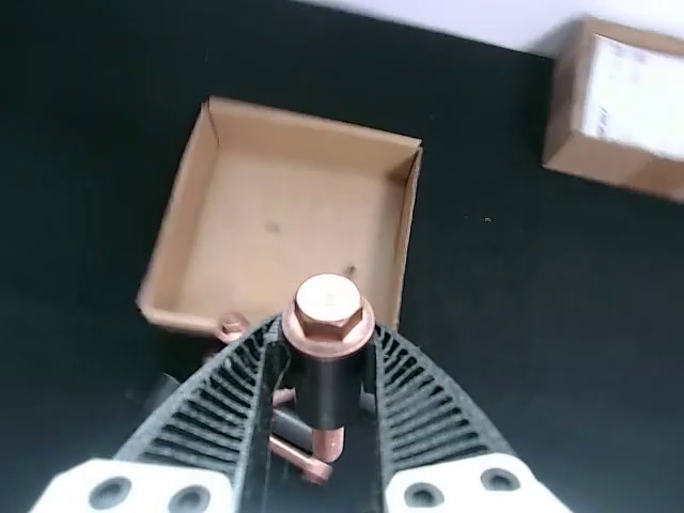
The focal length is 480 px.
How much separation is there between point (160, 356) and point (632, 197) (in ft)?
1.236

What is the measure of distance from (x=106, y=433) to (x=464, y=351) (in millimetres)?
242

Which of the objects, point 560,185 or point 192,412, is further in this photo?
point 560,185

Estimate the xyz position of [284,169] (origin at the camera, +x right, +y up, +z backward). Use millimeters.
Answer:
(-55, 69, -381)

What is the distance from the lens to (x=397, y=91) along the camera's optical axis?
1.364ft

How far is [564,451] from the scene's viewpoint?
31.9 cm

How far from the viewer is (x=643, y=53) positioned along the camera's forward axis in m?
0.377

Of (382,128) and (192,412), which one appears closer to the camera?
(192,412)

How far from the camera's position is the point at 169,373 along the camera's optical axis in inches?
12.81

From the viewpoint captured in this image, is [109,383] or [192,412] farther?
[109,383]

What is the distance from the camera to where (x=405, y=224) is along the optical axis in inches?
13.63

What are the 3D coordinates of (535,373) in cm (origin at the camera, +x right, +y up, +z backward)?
(12.6, -8.1, -33.6)

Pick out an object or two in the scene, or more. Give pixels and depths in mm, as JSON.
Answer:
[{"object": "copper bolt", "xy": [328, 305], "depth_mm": 114}]

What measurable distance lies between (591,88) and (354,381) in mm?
332

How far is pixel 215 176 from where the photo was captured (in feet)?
1.218

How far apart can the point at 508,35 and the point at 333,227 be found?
23.6 cm

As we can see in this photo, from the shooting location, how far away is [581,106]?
351mm

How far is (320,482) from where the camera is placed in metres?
0.305
